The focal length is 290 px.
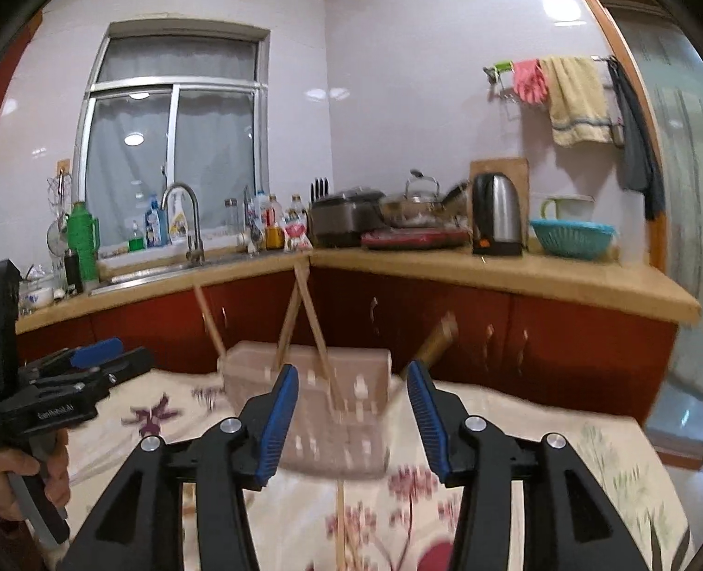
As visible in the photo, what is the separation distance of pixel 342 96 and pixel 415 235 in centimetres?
128.1

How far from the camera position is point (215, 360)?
0.815 metres

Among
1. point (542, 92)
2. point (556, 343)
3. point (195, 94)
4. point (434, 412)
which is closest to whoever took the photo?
point (434, 412)

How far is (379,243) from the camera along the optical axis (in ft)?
2.953

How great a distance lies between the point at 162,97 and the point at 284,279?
4.612 feet

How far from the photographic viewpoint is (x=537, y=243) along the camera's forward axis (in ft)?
2.863

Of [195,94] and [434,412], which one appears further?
[195,94]

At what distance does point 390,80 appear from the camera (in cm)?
122.5

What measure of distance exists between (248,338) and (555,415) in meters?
0.879

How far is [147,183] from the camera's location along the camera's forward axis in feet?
3.867

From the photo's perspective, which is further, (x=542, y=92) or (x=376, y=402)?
(x=542, y=92)

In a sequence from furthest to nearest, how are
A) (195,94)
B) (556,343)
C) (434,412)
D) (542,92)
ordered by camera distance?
1. (195,94)
2. (542,92)
3. (556,343)
4. (434,412)

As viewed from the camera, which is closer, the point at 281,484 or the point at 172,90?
the point at 281,484

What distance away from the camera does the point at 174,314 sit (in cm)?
72.4

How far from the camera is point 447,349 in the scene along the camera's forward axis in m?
0.639

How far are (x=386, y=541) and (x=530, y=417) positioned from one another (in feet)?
0.987

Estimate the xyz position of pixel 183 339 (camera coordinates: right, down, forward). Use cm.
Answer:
(-51.3, 16.0, 74.5)

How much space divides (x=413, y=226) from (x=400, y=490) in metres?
0.798

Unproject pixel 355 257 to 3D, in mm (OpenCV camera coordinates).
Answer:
(12, -83, 837)

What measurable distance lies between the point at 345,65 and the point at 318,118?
42.1cm

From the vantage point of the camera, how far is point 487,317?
1.786ft

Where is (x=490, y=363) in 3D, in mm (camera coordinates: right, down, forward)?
(304, 168, 551)

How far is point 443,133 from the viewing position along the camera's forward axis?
110.1 cm
